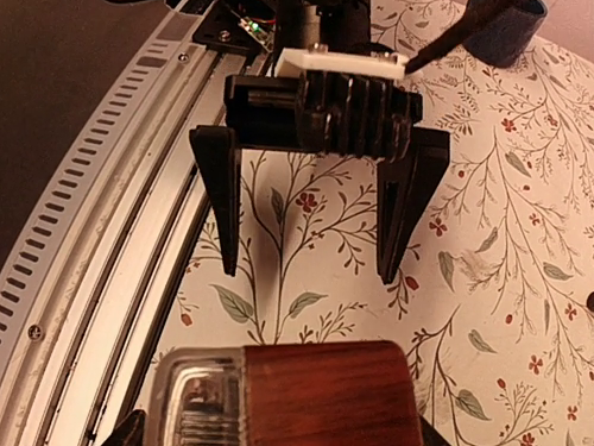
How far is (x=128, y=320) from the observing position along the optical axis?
0.242 meters

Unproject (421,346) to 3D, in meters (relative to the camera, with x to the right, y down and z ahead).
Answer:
(0.085, 0.083, 0.258)

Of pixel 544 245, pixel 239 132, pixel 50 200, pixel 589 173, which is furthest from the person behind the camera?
pixel 589 173

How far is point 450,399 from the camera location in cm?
24.2

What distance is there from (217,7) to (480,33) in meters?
0.296

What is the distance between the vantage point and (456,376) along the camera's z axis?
0.250 metres

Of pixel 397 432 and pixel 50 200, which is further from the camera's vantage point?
pixel 50 200

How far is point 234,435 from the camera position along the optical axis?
64 millimetres

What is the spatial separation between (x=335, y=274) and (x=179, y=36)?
290 mm

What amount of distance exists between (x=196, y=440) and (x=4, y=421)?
23.4cm

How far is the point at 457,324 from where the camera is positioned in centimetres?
26.8

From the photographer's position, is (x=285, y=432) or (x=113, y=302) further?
(x=113, y=302)

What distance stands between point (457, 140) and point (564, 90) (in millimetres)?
230

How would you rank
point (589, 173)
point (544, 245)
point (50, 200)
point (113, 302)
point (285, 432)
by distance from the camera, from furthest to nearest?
1. point (589, 173)
2. point (544, 245)
3. point (50, 200)
4. point (113, 302)
5. point (285, 432)

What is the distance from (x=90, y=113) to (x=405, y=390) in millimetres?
344

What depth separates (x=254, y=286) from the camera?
0.265 meters

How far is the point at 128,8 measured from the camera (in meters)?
0.397

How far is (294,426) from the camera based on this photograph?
6.5 centimetres

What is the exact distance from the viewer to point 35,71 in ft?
1.106

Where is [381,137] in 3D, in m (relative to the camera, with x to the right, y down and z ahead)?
(0.026, -0.026, 0.121)

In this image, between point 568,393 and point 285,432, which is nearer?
point 285,432

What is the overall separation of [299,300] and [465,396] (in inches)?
5.24

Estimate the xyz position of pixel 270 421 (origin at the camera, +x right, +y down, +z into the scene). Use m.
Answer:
(-0.004, 0.035, 0.065)
